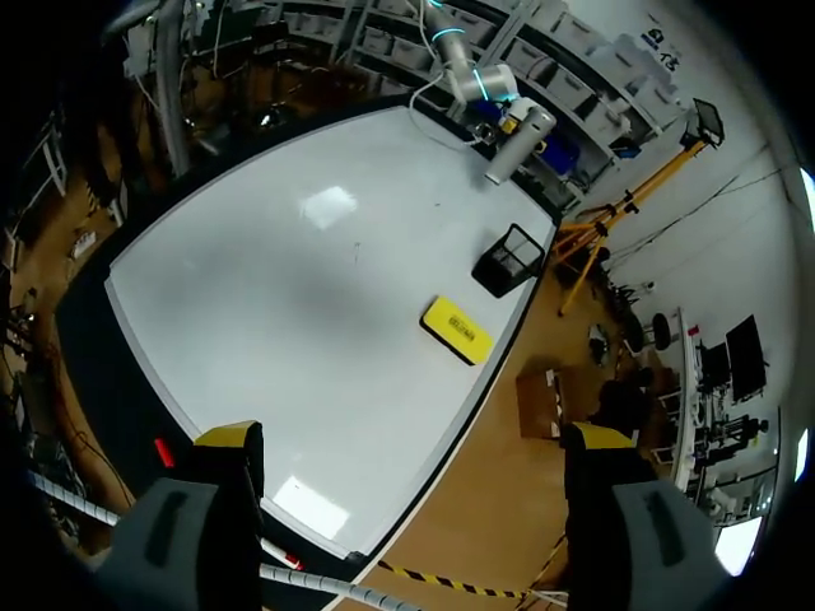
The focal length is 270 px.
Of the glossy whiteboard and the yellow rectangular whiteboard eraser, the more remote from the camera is the yellow rectangular whiteboard eraser.
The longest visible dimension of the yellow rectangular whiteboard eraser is 4 inches.
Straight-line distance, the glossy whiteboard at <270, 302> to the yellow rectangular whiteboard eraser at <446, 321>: 10 inches.
